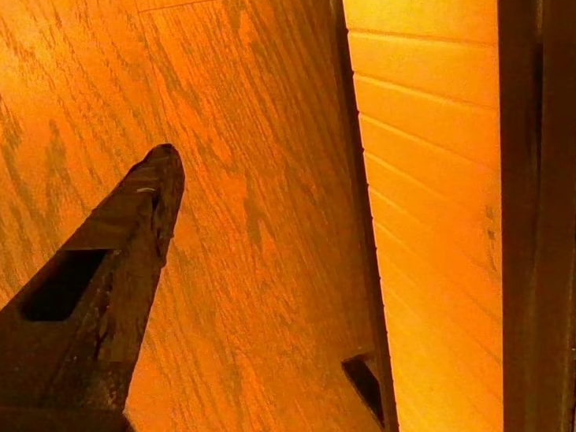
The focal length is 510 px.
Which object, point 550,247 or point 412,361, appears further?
point 412,361

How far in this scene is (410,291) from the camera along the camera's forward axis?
0.271 meters

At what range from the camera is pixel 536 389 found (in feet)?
0.505

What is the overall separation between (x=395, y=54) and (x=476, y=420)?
0.175 meters

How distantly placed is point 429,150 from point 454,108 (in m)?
0.029

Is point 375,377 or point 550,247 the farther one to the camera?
point 375,377

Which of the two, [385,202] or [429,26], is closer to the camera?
[429,26]

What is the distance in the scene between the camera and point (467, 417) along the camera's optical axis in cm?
24.8

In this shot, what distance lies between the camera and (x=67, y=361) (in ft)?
0.221

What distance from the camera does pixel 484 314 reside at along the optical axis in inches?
7.92

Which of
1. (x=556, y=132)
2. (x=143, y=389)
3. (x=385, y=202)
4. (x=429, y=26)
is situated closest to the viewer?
(x=556, y=132)

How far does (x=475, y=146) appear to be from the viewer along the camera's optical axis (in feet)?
0.568

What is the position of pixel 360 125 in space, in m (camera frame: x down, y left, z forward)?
(-0.048, -0.039, 0.265)

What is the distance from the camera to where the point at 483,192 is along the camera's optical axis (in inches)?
6.96

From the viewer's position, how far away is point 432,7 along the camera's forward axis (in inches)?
6.74

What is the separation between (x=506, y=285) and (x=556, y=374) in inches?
1.14

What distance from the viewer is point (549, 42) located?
0.360 ft

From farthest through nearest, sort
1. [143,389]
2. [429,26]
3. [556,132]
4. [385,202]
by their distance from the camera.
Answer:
1. [143,389]
2. [385,202]
3. [429,26]
4. [556,132]

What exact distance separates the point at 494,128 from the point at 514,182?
3.1 centimetres

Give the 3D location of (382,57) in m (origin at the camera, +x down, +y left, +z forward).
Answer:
(-0.069, -0.042, 0.218)

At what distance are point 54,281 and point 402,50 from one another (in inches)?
6.41

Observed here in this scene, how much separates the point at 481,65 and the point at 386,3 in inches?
2.42

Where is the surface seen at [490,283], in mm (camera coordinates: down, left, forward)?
(26, -78, 190)
